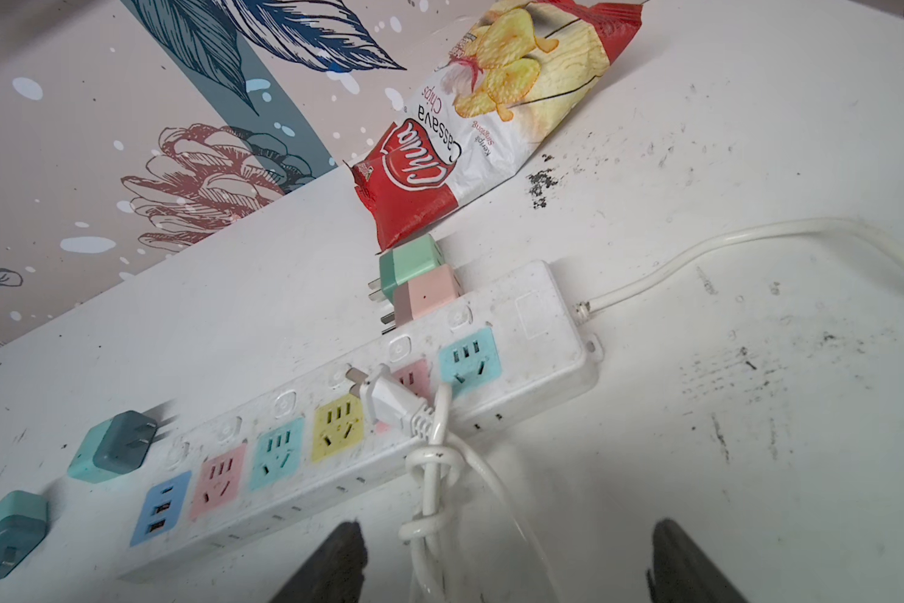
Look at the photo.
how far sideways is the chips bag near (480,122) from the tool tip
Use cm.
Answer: 1.8 centimeters to the left
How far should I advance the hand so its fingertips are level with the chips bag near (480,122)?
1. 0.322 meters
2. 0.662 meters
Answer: 1.
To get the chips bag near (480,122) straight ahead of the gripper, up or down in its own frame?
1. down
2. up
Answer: 2.
